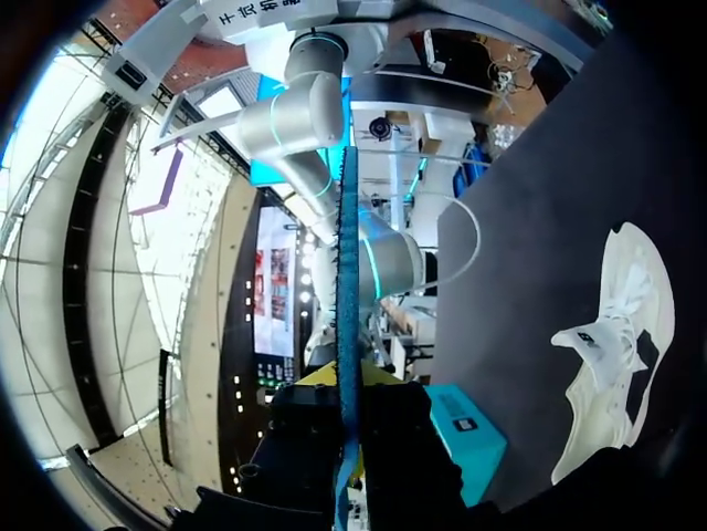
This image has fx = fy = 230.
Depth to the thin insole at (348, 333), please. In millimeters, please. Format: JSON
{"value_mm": 71}
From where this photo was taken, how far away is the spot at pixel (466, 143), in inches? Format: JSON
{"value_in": 65}
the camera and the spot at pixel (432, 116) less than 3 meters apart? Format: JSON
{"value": true}
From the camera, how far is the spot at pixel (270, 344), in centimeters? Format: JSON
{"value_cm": 624}
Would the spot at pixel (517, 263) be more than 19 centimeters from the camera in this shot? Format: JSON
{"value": true}
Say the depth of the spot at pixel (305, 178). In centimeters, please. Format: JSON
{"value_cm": 44}
